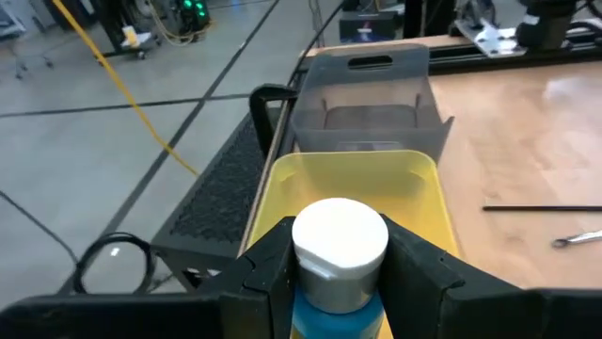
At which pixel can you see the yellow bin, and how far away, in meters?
[415,179], 0.242 meters

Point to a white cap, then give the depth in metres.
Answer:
(325, 288), 0.083 metres

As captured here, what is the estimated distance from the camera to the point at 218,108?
2.371 meters

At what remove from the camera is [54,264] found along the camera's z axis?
1405mm

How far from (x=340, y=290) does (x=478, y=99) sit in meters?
0.413

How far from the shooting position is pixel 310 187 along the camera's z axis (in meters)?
0.289

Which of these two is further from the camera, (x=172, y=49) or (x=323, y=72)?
(x=172, y=49)

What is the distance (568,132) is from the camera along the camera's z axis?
1.078ft

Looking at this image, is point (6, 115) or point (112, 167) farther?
point (6, 115)

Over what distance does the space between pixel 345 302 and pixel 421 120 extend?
30.1 cm

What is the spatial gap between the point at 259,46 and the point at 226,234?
3107 mm

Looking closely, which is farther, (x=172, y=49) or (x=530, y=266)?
(x=172, y=49)

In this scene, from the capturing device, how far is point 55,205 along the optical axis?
5.721 ft

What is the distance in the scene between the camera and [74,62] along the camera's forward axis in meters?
3.916

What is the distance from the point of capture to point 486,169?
305mm

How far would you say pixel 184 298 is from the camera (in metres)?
0.035

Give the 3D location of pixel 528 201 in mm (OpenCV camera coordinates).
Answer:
(199, 25, 267)

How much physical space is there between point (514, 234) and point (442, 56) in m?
0.355

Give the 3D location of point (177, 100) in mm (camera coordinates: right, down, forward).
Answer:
(-1089, -621, 2614)
